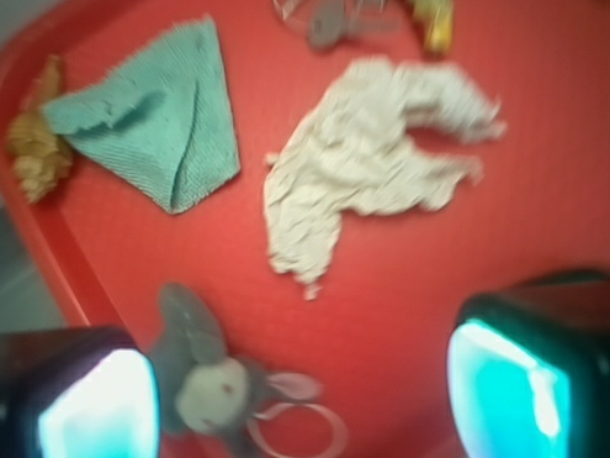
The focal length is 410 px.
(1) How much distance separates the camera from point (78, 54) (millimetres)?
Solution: 222
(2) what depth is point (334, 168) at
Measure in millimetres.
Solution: 183
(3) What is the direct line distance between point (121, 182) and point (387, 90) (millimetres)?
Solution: 143
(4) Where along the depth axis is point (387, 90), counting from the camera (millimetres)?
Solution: 175
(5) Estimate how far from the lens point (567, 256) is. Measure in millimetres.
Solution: 197
